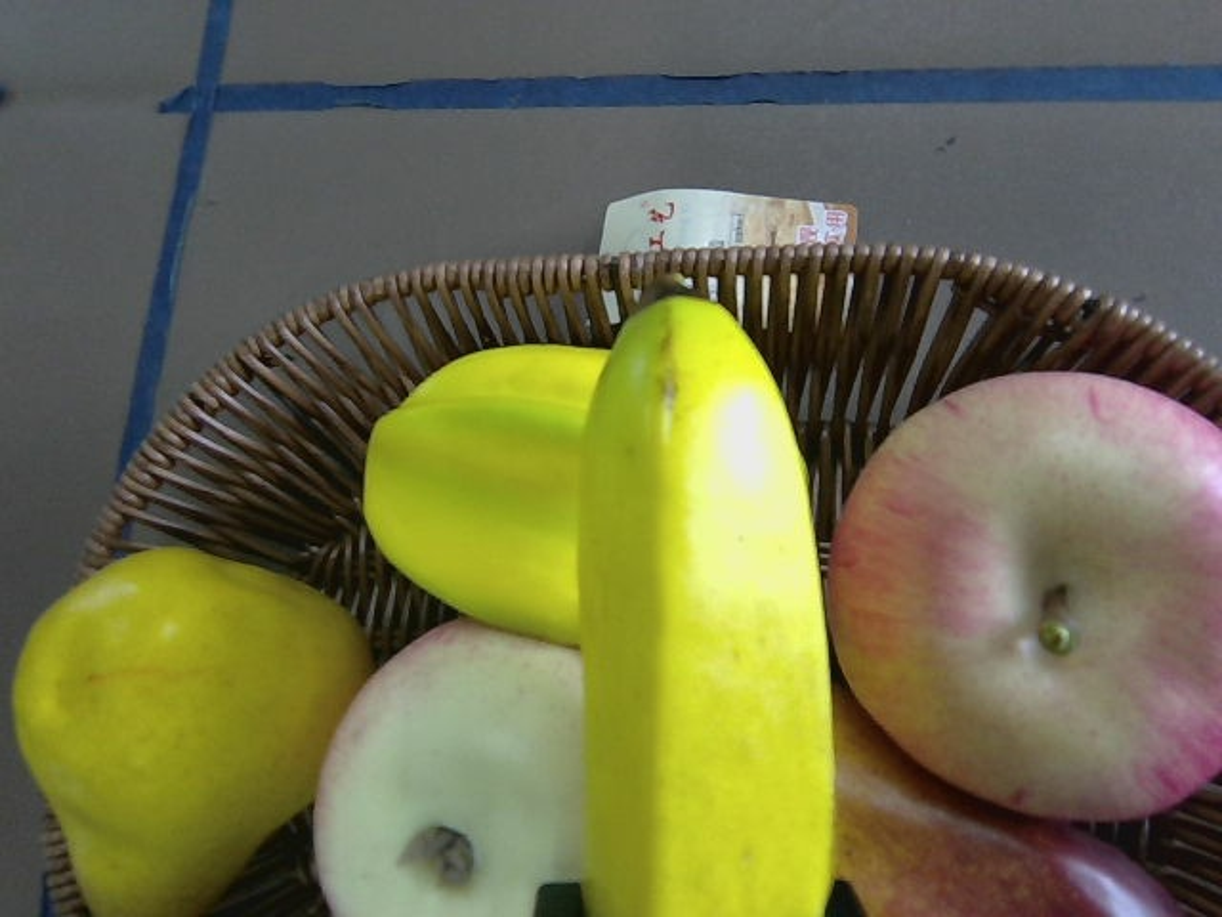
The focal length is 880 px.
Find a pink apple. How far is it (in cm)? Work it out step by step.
Location: (1024, 577)
Opposite edges: (1025, 375), (1025, 810)
Apparent span = 810 − 375 = 435 px
Physical span ≈ 7.6 cm
Distance from the camera = focal length × physical span / apparent span = 880 × 7.6 / 435 = 15.4 cm
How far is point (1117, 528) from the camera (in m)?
0.143
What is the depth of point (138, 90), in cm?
31.1
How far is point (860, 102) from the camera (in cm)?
25.3
